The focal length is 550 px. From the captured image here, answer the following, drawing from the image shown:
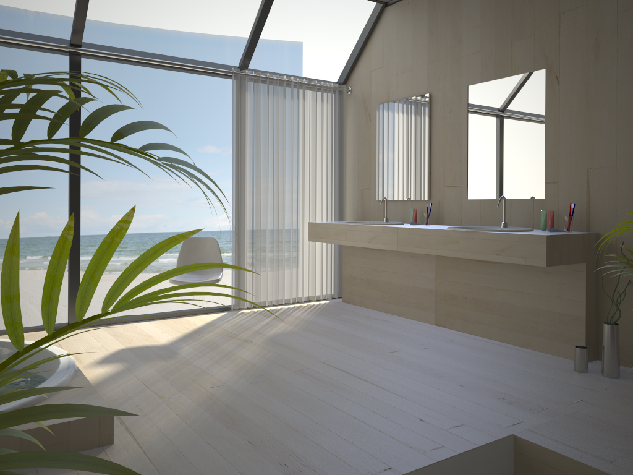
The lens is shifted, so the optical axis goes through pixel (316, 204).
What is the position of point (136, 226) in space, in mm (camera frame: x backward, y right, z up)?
(-14205, -4662, -571)

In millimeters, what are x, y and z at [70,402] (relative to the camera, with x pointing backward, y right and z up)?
(-2240, -1008, -809)

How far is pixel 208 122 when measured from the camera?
1485cm

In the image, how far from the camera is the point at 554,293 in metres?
3.42

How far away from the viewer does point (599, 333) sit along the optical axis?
3322 mm

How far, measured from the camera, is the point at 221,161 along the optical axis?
49.1 feet

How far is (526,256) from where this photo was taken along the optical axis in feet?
10.3

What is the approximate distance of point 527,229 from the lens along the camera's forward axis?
341 cm

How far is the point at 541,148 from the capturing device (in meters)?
3.65

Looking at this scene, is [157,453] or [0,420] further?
[157,453]

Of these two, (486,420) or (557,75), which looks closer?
(486,420)

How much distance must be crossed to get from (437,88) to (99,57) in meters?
2.66

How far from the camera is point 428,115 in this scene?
448 cm

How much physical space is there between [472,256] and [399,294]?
1245 millimetres

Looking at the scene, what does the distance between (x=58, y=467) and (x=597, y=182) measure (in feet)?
11.4

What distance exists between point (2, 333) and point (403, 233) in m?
2.91

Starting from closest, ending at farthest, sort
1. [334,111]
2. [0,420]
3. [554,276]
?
[0,420] < [554,276] < [334,111]

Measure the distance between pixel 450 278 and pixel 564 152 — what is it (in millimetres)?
1226

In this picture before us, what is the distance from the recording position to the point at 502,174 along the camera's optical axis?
3912mm

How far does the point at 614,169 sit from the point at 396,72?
2131 millimetres

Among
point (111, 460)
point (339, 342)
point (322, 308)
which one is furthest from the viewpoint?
point (322, 308)

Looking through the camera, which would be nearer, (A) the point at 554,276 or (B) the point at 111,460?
(B) the point at 111,460

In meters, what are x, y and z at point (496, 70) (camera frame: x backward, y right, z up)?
(-3.95, 1.30, 0.97)
